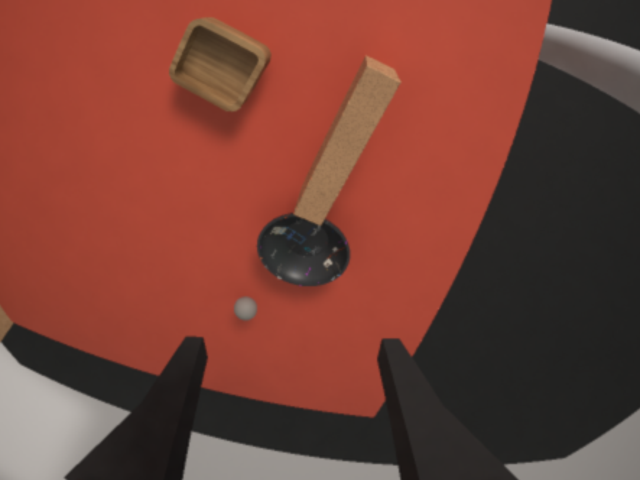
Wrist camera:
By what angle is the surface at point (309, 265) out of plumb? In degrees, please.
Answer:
53 degrees
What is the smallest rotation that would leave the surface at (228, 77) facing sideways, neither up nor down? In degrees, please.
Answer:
90 degrees
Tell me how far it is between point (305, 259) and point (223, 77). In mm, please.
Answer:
270 millimeters
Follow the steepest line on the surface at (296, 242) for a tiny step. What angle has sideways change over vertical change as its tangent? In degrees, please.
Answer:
90 degrees
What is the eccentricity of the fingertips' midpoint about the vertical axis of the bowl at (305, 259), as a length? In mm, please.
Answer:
204 millimeters
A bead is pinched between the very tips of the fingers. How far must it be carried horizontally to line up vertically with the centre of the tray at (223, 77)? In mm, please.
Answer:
135 millimeters
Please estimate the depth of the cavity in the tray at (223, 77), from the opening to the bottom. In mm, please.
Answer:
20 millimeters
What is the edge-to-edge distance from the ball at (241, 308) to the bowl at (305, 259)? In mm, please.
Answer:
96 millimeters
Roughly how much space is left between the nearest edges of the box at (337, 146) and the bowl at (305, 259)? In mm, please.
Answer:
11 millimeters
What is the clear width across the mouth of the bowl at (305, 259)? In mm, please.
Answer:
116 millimeters
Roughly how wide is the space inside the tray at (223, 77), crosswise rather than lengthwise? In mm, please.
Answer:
65 millimeters
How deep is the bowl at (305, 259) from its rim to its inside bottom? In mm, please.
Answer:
29 millimeters
